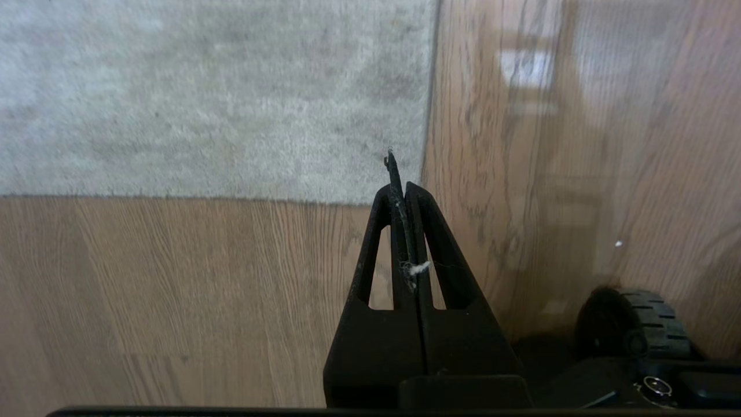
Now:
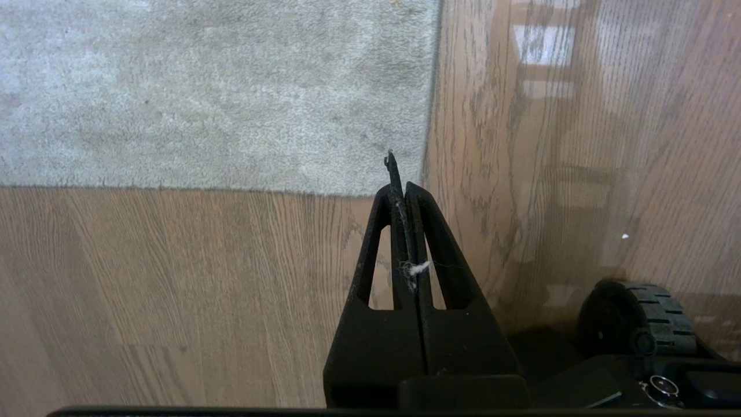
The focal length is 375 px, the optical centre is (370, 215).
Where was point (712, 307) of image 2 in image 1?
[707, 314]
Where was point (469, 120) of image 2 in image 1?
[465, 131]
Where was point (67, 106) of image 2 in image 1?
[81, 119]
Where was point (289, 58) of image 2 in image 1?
[293, 73]
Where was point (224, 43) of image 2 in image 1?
[232, 58]
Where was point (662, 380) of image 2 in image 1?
[656, 381]
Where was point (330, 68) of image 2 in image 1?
[333, 82]
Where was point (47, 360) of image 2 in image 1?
[48, 370]
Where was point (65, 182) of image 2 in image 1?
[75, 191]
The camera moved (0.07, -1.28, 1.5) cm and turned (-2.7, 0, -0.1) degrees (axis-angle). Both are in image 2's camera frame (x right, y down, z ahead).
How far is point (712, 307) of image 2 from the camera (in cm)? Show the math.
In image 1: (707, 314)
Lens distortion: small
Without the rotation = (707, 314) rotated by (2.7, 0, 0.1) degrees = (703, 296)
Disparity in y = 296 - 307 = -11 px
Pixels from centre = 296 - 215 = 81 px
Depth = (focal length * move down - pixels from centre * move ahead) / disparity = (375 * (-1.28) - 81 * 1.5) / (-11) = (-480 - 121.5) / (-11) = -601.5 / (-11) = 54.7 cm
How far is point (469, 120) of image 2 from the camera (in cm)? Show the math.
In image 1: (465, 131)
Lens distortion: small
Without the rotation = (465, 131) rotated by (2.7, 0, 0.1) degrees = (466, 112)
Disparity in y = 112 - 120 = -8 px, too small to triangulate
Depth: about 45.3 cm
